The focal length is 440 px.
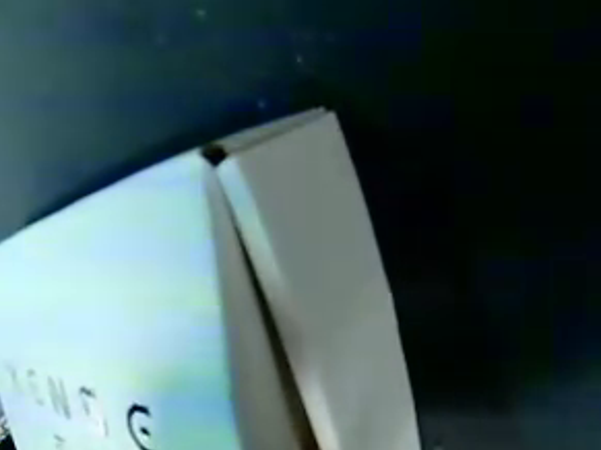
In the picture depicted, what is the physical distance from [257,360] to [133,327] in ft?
0.106

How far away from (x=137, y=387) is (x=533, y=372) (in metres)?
0.102

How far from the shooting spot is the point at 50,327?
0.122 meters

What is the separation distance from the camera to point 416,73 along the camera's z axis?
0.274 feet

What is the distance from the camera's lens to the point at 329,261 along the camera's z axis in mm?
89

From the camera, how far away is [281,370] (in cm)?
8.7

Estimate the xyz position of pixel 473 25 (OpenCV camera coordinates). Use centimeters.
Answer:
(3.4, -4.0, 7.3)

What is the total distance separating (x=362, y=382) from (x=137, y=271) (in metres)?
0.058

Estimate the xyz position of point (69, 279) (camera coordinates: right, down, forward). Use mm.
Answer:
(-64, 13, 108)

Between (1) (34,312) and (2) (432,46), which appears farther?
(1) (34,312)

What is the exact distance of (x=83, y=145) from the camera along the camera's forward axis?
0.148 metres

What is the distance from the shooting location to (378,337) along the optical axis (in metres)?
0.103

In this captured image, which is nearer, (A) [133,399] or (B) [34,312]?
(A) [133,399]

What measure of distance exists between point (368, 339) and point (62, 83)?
135mm

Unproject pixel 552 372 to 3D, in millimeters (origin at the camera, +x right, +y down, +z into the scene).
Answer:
(67, 33, 93)

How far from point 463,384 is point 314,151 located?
0.076 m

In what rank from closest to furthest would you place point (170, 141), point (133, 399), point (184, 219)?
point (184, 219), point (133, 399), point (170, 141)

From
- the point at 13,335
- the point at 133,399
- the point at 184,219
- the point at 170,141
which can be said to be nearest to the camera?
the point at 184,219

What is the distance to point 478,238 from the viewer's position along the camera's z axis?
0.092 m

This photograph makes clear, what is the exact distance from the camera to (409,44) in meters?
0.081

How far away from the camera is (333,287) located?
0.089 m

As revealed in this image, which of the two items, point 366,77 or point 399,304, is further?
point 399,304

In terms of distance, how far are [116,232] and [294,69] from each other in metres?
0.055
